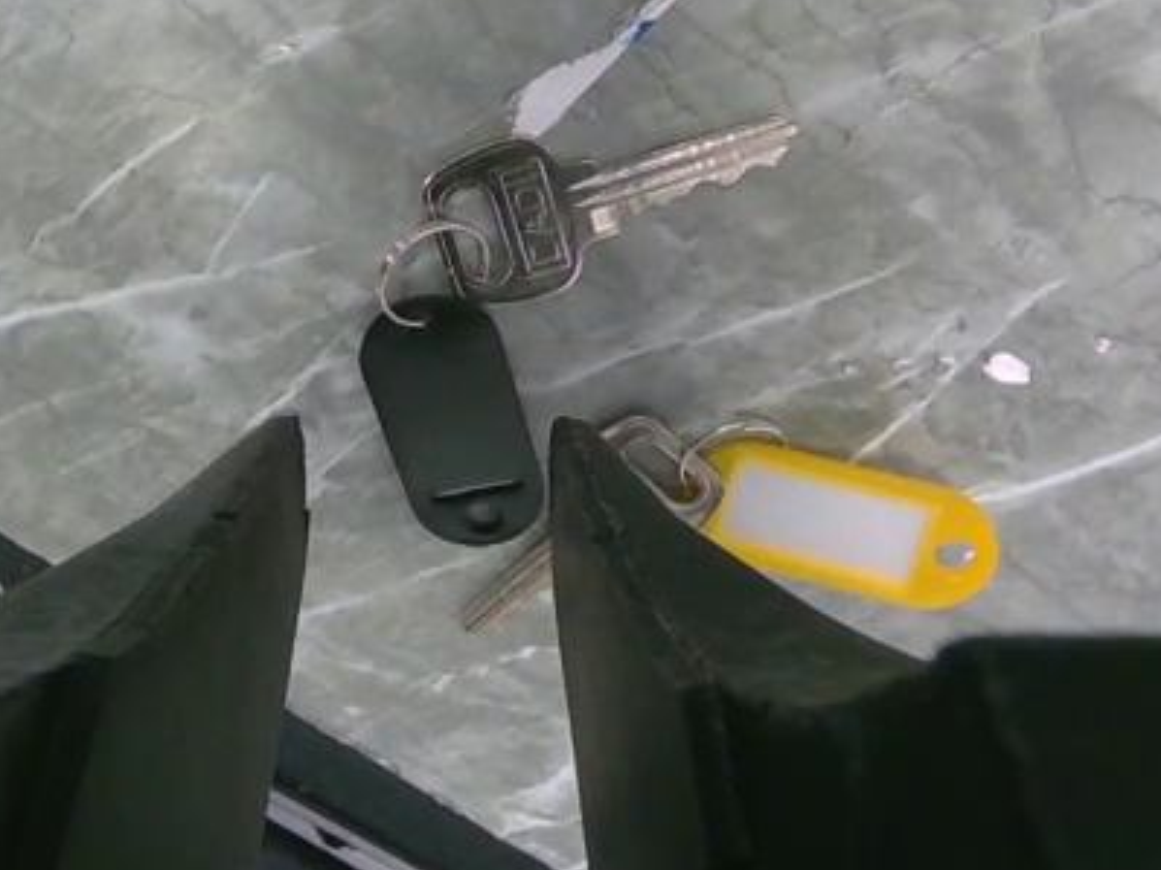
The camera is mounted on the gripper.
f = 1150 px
Operator: Can you tell me if the silver key blade is right or left of the black tag at <449, 423> in this shot?
Robot: right
Operator: Getting the black tag at <449, 423> to the yellow tag at <836, 519> means moving it which way on screen, right or left?
Robot: right
Operator: In this photo, would you say the silver key blade is down or up from the yellow tag at <836, 519>?
Robot: up
Operator: For moving the keys to the yellow tag at <836, 519>, state the direction in the image: up or down.
Robot: down
Operator: From the camera's view, to reach the yellow tag at <836, 519>, which way must the keys travel horizontally?
Robot: right
